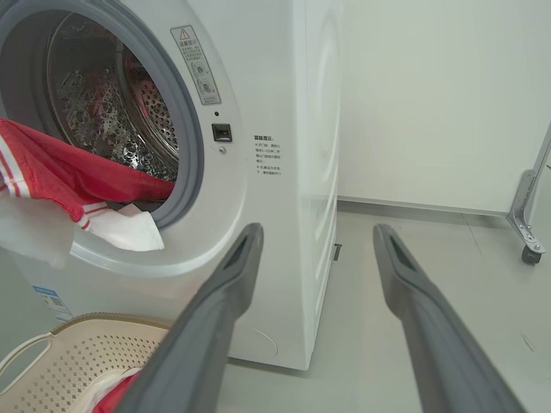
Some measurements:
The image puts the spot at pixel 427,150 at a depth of 821 mm.
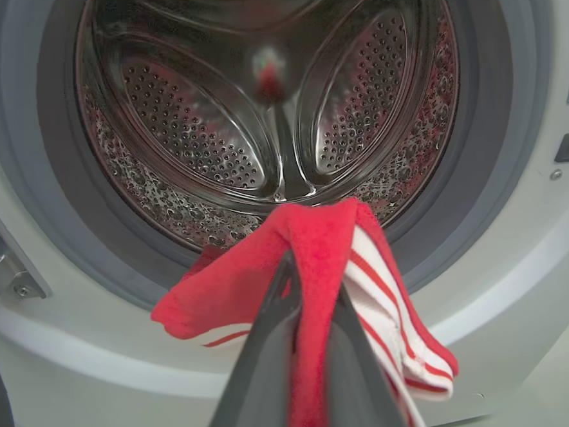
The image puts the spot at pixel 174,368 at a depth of 294 mm.
